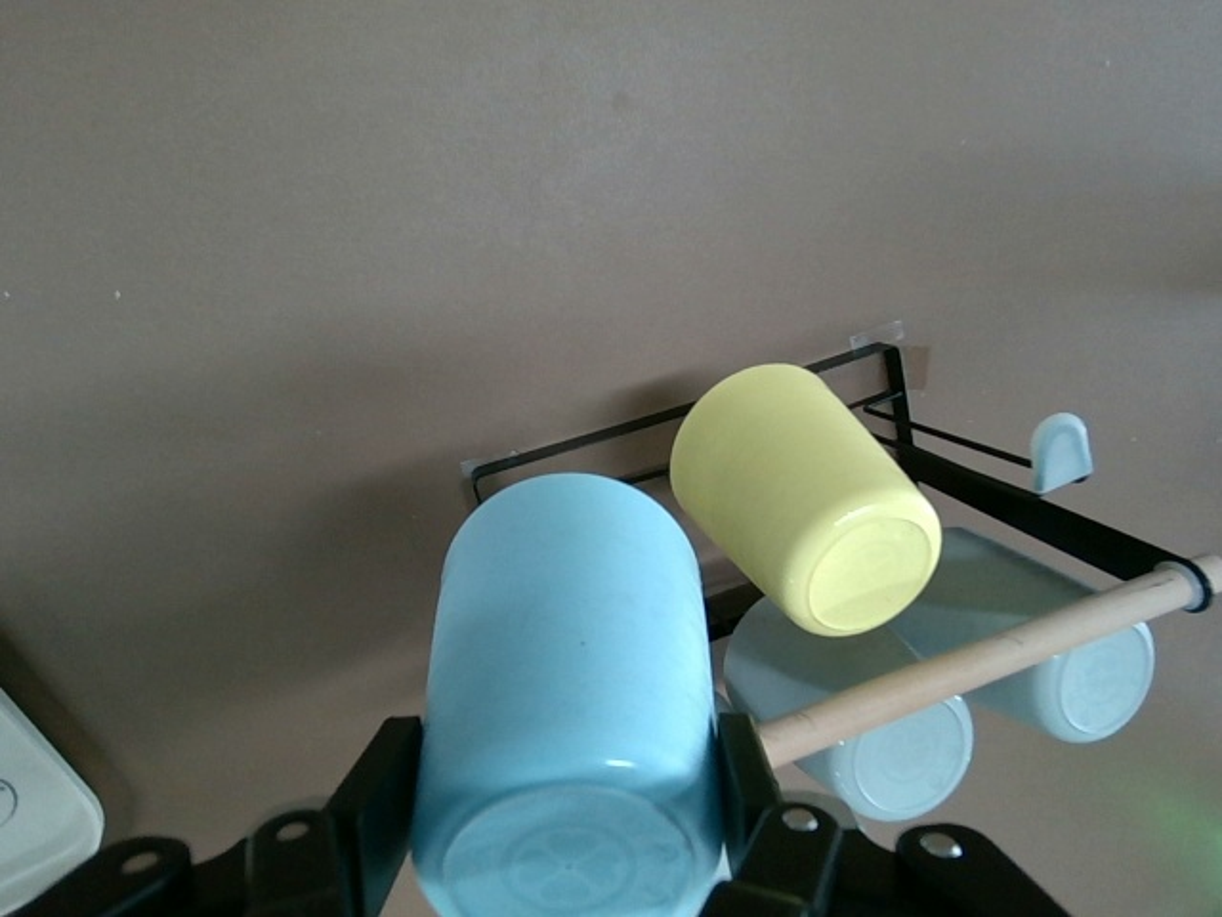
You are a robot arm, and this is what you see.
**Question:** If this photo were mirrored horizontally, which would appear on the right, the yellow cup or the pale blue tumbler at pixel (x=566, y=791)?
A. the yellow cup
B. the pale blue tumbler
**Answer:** B

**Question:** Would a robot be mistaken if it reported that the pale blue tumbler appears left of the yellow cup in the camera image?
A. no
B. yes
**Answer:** A

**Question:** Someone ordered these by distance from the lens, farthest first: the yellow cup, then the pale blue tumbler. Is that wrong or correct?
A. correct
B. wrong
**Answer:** A

